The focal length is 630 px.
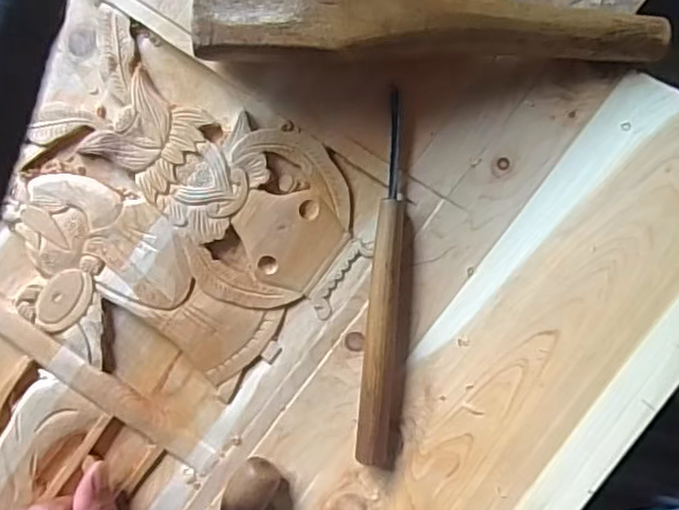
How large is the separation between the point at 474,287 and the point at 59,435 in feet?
0.931

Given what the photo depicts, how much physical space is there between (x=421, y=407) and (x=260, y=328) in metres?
0.114

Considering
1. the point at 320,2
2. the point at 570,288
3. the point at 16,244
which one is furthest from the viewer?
the point at 16,244

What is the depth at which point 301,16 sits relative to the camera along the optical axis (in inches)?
13.30

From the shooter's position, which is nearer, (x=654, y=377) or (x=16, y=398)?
(x=654, y=377)

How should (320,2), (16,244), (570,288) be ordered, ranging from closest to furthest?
(320,2)
(570,288)
(16,244)

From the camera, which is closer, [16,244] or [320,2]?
[320,2]

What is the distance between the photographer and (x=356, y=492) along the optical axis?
1.347 feet

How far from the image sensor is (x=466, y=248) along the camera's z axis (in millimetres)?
396

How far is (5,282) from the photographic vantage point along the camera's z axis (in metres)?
0.423

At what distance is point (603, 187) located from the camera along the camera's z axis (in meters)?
0.373

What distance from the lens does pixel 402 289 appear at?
0.400m

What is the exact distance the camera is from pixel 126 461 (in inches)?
17.28

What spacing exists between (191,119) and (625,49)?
268 millimetres

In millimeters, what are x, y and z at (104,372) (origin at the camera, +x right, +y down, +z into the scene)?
(-151, 74, 423)

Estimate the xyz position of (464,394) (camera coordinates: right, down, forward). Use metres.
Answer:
(0.077, 0.084, 0.392)

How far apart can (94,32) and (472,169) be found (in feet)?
0.842

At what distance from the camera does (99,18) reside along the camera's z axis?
392 millimetres

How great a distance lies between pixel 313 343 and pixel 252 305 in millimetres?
46

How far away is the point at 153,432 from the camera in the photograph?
431mm

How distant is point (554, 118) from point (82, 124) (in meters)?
0.299

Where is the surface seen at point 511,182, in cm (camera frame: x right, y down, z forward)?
(11.0, -4.6, 39.0)

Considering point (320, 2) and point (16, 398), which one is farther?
point (16, 398)
